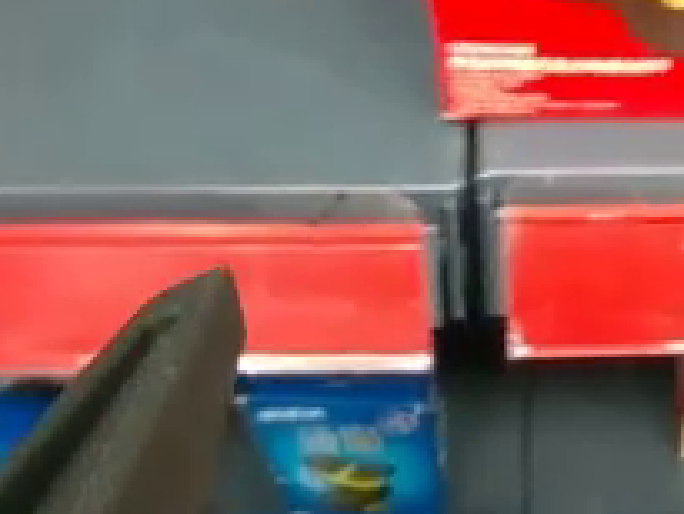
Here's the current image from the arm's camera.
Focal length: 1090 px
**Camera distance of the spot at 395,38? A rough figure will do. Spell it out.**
thirty centimetres

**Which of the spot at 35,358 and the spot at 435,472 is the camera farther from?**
the spot at 435,472

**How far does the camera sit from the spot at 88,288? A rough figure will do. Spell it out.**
twenty-nine centimetres

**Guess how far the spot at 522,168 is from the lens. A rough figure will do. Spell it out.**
twenty-five centimetres

